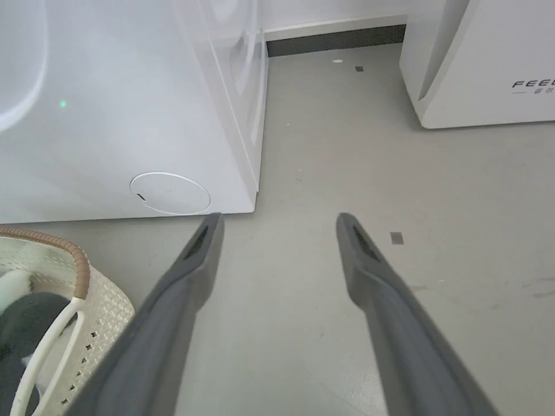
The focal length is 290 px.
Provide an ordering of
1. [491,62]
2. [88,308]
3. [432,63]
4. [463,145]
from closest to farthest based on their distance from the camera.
[88,308], [491,62], [432,63], [463,145]

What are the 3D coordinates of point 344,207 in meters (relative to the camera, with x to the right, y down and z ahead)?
(0.112, -0.001, 0.477)

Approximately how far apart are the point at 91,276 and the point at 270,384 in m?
0.244

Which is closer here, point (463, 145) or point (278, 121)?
point (463, 145)

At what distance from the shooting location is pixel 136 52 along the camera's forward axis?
0.238 meters

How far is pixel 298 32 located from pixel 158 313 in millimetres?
822

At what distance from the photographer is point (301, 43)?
0.753 metres

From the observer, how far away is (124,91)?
0.887ft

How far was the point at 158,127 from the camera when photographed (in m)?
0.310

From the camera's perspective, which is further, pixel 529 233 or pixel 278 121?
pixel 278 121

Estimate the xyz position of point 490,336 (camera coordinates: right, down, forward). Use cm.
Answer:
(26.1, 15.8, 34.3)

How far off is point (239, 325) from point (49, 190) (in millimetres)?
352

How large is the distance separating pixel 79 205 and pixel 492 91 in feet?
2.288

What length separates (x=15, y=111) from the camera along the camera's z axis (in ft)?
0.993

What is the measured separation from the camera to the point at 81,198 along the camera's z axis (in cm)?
44.0

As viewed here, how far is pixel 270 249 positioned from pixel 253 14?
45.9cm

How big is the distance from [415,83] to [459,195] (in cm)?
22.4

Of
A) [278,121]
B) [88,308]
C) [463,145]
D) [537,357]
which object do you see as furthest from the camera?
[278,121]

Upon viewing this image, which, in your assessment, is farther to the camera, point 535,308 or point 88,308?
point 535,308

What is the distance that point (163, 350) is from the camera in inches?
2.46

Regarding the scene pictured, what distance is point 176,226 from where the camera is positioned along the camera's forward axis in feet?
1.629

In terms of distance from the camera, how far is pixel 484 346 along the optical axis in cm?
33.8

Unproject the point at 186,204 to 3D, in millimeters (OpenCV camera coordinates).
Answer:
(-143, -6, 444)
